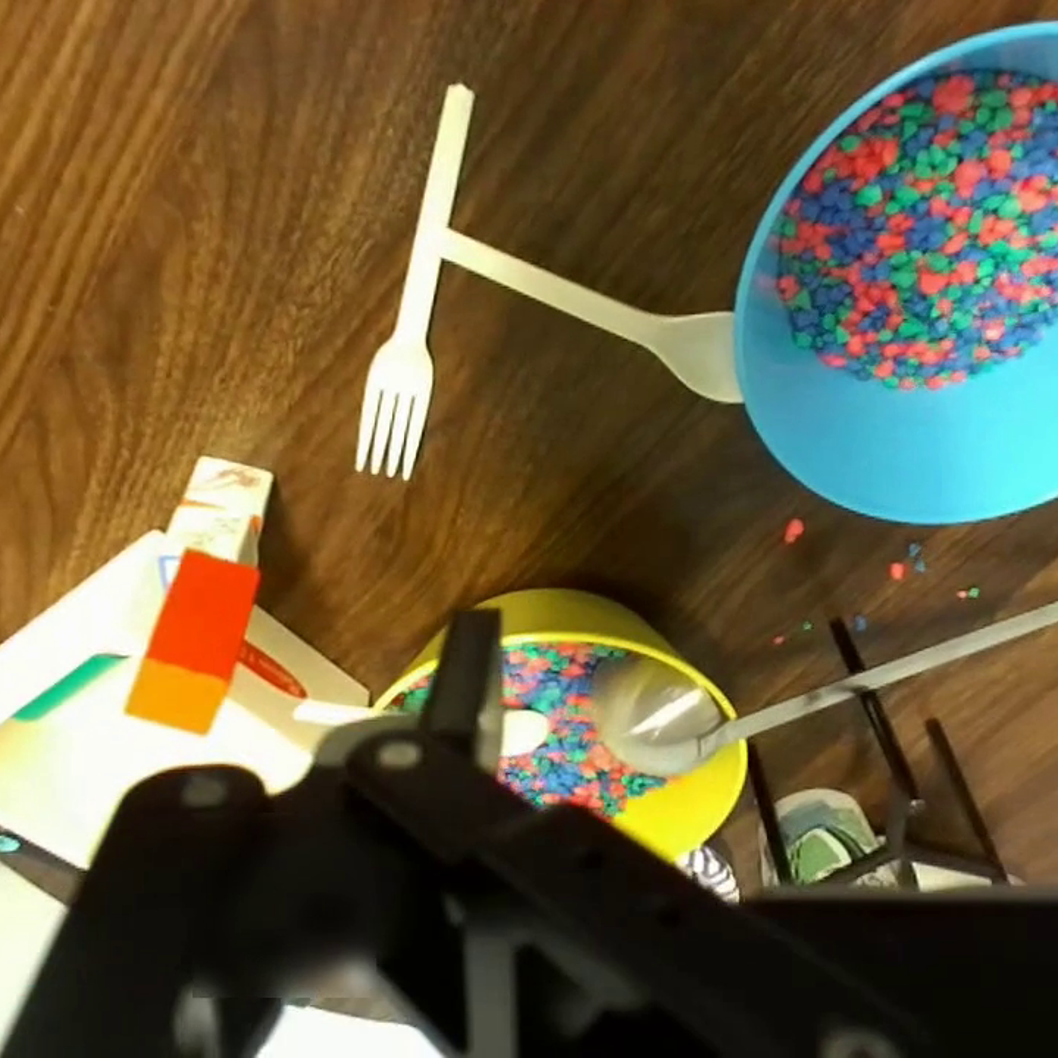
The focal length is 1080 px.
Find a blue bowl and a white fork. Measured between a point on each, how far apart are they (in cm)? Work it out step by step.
Blue bowl: at (929, 457), depth ≈ 41.8 cm
White fork: at (394, 409), depth ≈ 43.1 cm
Difference across the image ≈ 21.1 cm
Depth difference = 43.1 − 41.8 = 1.3 cm
Straight-line distance = √(difference across the image² + depth difference²) = √(21.1² + 1.3²) = 21.1 cm
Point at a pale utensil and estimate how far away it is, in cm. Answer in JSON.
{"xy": [688, 340], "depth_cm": 41.8}
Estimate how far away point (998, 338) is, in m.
0.422
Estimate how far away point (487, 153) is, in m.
0.377
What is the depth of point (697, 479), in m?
0.467
